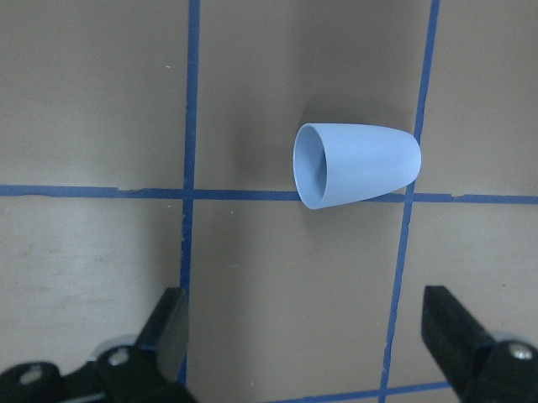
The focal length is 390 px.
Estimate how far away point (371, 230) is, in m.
0.435
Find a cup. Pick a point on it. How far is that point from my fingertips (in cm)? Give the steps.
Where the fingertips would meet: at (304, 295), depth ≈ 15.9 cm
Cup: at (346, 163), depth ≈ 33.6 cm
Ahead = object depth − fingertip depth = 33.6 − 15.9 = 17.7 cm
Right of the fingertips ≈ 4.9 cm
Down from the fingertips ≈ -7.0 cm
Distance = √(ahead² + right² + down²) = √(17.7² + 4.9² + (-7.0)²) = 19.7 cm
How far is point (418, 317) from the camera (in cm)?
47.2
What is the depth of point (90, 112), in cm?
34.6
